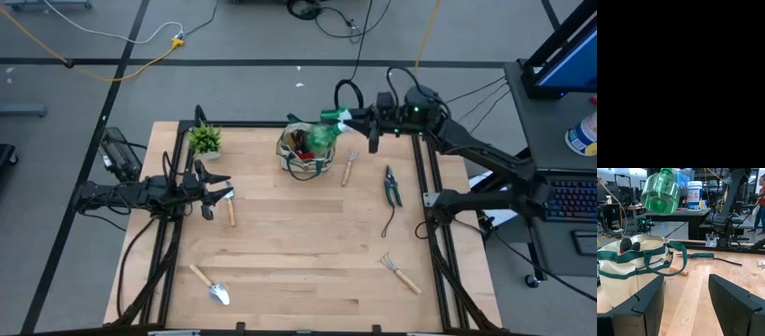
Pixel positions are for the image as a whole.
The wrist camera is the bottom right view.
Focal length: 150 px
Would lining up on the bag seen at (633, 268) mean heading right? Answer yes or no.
No
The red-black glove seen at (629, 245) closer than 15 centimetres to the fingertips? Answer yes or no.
No
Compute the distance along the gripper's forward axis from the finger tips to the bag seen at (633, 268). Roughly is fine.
Approximately 19 centimetres
